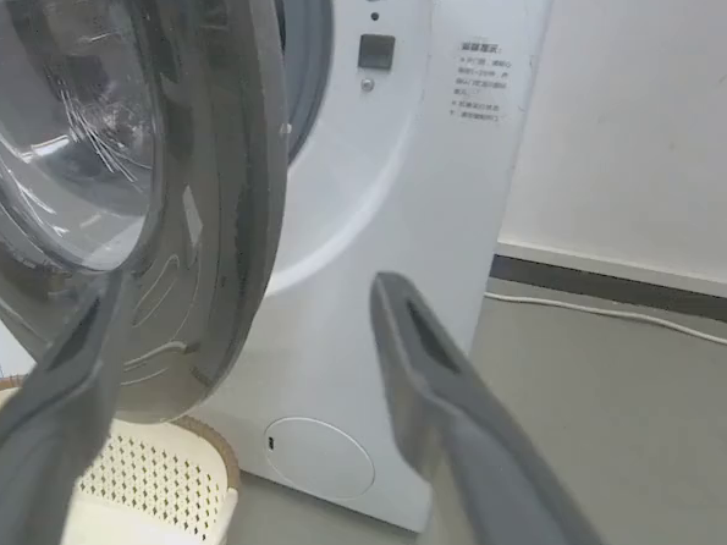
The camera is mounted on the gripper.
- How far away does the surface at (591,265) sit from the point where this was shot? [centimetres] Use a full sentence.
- From the viewpoint of this photo, the surface at (591,265) is 101.0 centimetres away.
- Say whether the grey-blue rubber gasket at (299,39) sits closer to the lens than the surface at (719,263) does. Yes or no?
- yes
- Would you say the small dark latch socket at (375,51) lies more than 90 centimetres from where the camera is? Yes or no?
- no
